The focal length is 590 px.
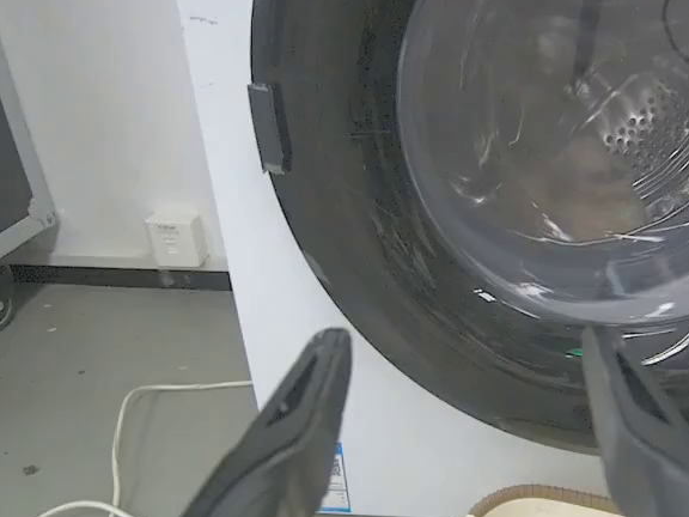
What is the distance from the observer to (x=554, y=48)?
1.400 feet

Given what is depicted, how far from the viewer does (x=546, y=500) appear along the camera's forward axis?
49.8 centimetres

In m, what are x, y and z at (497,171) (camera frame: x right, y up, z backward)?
(0.125, 0.072, -0.478)

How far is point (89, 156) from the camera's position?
3.961 feet

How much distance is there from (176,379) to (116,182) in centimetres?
42.9

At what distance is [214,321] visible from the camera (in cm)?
115.7

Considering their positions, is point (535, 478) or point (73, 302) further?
point (73, 302)

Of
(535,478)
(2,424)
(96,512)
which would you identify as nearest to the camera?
(535,478)

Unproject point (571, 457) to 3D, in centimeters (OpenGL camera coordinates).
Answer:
(22.6, -20.4, -55.0)

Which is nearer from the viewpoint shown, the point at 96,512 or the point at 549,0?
the point at 549,0

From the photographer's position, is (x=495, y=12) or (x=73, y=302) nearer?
(x=495, y=12)

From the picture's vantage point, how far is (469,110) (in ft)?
1.507

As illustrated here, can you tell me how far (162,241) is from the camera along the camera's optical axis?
4.000ft

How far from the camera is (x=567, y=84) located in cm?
43.7

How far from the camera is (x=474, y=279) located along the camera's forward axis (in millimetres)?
482

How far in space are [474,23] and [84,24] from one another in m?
0.866

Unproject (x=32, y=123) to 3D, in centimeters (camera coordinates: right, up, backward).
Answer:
(-55.2, 23.8, -120.3)

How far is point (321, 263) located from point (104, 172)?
85.8 cm

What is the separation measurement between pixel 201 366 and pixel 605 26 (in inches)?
32.59

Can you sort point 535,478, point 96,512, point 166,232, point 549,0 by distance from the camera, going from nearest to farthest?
point 549,0, point 535,478, point 96,512, point 166,232

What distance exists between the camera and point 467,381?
1.598ft

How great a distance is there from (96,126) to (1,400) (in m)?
0.494

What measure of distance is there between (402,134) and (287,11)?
0.115 m
